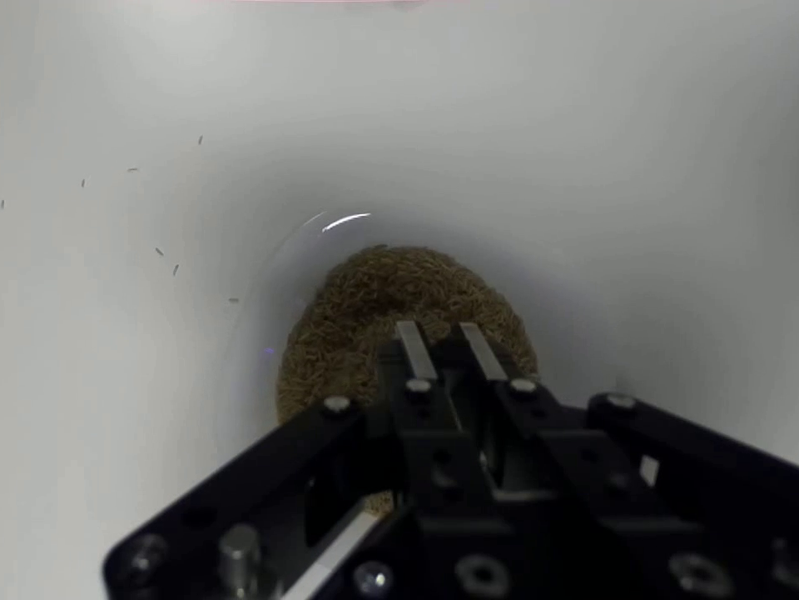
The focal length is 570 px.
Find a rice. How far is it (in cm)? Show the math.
Pixel: (324, 354)
Endpoints: (287, 342), (507, 301)
Size in pixels = sqrt((507 - 287)**2 + (342 - 301)**2) = 224 px
True size ~ 13.6 cm
Distance = focal length * true size / size in pixels = 570 * 13.6 / 224 = 34.6 cm
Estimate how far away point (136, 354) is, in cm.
38.4
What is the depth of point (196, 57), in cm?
45.0
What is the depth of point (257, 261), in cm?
39.2
